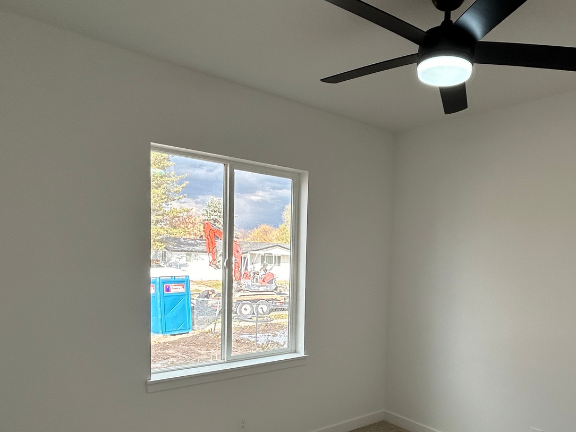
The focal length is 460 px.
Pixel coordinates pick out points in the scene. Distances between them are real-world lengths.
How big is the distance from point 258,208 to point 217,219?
338 millimetres

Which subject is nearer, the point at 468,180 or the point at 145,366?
the point at 145,366

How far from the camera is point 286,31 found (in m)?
2.45

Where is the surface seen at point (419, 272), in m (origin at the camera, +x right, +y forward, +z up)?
(1.12, 3.72, -0.49)

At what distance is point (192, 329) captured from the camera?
121 inches

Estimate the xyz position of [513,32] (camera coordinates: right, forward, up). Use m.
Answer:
(1.09, 2.22, 0.87)

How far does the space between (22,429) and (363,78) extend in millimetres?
2686

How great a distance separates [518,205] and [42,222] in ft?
9.43

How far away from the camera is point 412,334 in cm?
372

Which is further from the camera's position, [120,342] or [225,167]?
[225,167]

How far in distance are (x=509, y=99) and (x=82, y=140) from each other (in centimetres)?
262

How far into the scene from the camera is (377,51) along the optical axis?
2.56 metres

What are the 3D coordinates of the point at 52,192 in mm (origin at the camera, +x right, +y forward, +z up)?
(-1167, 2564, 92)

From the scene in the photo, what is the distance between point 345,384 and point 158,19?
2.82m

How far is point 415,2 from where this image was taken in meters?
2.09

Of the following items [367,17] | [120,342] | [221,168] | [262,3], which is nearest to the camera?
[367,17]

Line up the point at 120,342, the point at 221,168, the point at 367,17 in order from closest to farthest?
the point at 367,17 → the point at 120,342 → the point at 221,168

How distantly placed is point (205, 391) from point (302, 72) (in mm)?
2093

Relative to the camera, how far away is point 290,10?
88.5 inches

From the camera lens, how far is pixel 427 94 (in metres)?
3.08

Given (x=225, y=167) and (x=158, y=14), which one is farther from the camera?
(x=225, y=167)

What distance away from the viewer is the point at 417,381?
143 inches

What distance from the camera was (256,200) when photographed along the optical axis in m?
3.43
